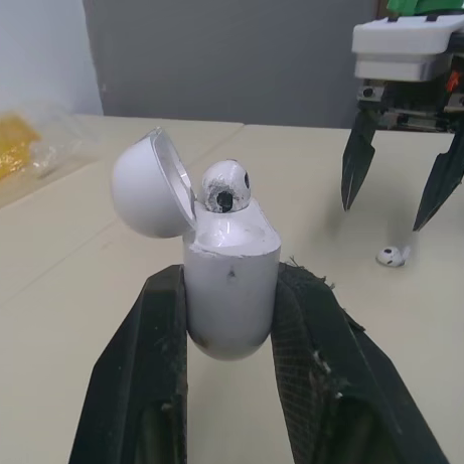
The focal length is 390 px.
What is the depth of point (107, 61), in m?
0.84
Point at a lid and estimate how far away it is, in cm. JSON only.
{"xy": [152, 195], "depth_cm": 7.5}
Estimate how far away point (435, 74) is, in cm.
19.3
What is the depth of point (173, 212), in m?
0.08
